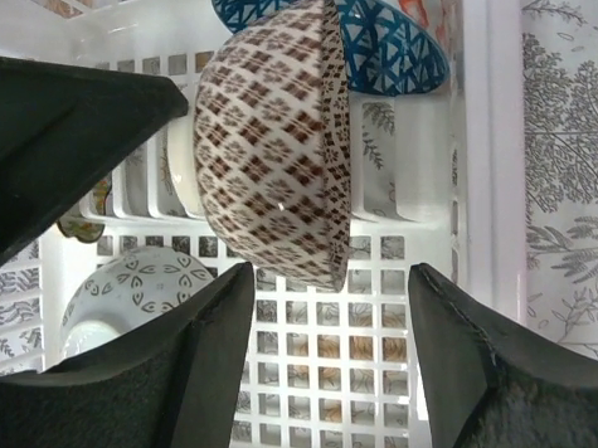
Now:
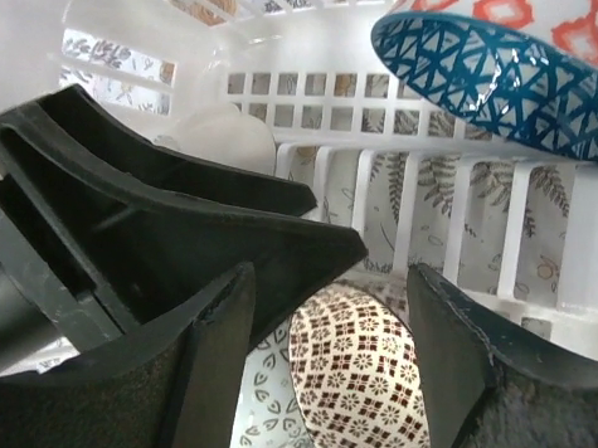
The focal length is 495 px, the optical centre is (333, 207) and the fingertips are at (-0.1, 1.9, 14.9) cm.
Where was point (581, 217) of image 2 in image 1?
[404, 135]
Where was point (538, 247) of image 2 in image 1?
[386, 176]
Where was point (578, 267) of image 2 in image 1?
[408, 177]
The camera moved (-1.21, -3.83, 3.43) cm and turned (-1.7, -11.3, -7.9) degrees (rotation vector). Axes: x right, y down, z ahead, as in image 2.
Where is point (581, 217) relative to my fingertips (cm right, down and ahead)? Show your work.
Match in image 1: (404, 135)
Lens distortion: small
With the camera's turn undone = (404, 135) rotated by (1.7, 11.3, 7.9) degrees = (519, 134)
Disparity in y = 134 - 217 = -83 px
Pixels from centre = 134 - 207 = -73 px
Depth = (focal length × move down - pixels from centre × move ahead) / disparity = (495 × (-3.83) - (-73) × 3.43) / (-83) = (-1895.85 - (-250.39)) / (-83) = -1645.46 / (-83) = 19.8 cm
Right of the camera = (x - centre x) × depth / focal length = (581 - 333) × 19.8 / 495 = 9.9 cm
Down from the camera = (y - centre y) × depth / focal length = (217 - 207) × 19.8 / 495 = 0.4 cm
From the fingertips = (right, down, depth) - fingertips = (9.9, 0.4, 19.8) - (-0.1, 1.9, 14.9) = (10.0, -1.5, 4.9) cm
Between the fingers? no
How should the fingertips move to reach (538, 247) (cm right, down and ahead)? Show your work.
Match in image 1: (386, 176)
Lens distortion: small
With the camera's turn undone = (386, 176) rotated by (1.7, 11.3, 7.9) degrees = (493, 174)
Disparity in y = 174 - 247 = -73 px
Pixels from centre = 174 - 207 = -33 px
Depth = (focal length × move down - pixels from centre × move ahead) / disparity = (495 × (-3.83) - (-33) × 3.43) / (-73) = (-1895.85 - (-113.19)) / (-73) = -1782.66 / (-73) = 24.4 cm
Right of the camera = (x - centre x) × depth / focal length = (538 - 333) × 24.4 / 495 = 10.1 cm
Down from the camera = (y - centre y) × depth / focal length = (247 - 207) × 24.4 / 495 = 2.0 cm
From the fingertips = (right, down, depth) - fingertips = (10.1, 2.0, 24.4) - (-0.1, 1.9, 14.9) = (10.2, 0.1, 9.5) cm
Between the fingers? no
